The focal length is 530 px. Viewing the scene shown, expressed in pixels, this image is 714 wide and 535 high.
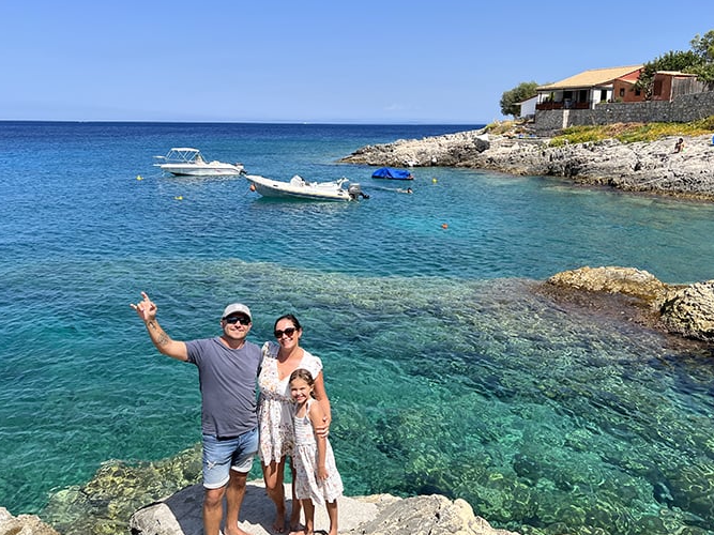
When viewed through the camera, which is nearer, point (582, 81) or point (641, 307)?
point (641, 307)

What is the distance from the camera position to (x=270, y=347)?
5.57 meters

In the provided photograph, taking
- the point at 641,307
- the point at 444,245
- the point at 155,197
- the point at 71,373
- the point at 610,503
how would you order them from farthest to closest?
the point at 155,197 > the point at 444,245 > the point at 641,307 > the point at 71,373 > the point at 610,503

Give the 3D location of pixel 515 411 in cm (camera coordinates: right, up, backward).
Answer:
(306, -278, -1014)

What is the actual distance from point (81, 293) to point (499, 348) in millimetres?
12780

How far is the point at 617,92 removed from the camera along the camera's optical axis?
62999 millimetres

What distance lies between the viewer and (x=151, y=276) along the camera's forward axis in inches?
742

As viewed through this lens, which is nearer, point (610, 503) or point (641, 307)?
point (610, 503)

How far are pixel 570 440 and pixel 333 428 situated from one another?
4211 mm

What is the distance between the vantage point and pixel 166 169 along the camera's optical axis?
52213 mm

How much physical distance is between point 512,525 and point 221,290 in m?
12.1

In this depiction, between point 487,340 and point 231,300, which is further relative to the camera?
point 231,300

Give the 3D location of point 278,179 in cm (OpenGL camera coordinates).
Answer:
(-773, 876, -5247)

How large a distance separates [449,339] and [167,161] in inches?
2537

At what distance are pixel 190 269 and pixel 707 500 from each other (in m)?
17.0

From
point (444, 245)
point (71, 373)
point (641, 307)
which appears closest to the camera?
point (71, 373)

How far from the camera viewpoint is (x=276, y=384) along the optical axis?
5.36 metres

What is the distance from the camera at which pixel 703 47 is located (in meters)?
65.5

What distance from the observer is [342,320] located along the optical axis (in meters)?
14.7

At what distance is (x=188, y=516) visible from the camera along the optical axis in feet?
20.1

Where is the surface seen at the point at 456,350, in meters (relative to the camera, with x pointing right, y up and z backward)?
(2.40, -2.00, -12.68)

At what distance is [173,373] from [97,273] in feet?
30.4

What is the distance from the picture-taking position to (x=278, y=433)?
18.0 ft
